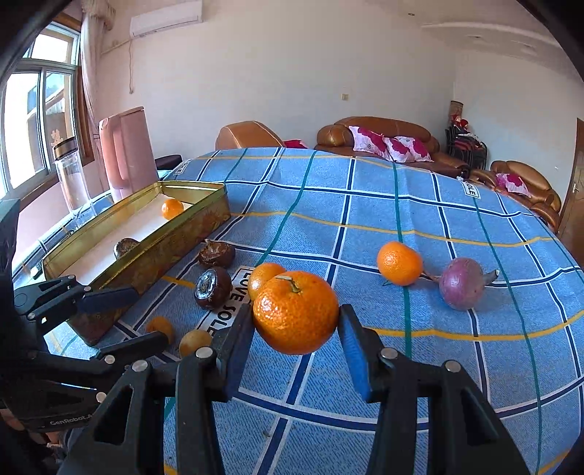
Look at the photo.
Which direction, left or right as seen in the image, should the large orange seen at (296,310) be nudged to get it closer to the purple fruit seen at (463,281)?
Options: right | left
right
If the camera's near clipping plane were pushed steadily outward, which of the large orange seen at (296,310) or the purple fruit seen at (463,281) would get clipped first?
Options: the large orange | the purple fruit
the large orange
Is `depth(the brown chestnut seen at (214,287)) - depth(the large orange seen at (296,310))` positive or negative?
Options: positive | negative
positive
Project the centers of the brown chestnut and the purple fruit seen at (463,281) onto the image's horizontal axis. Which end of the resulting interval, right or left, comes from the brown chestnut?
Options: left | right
left
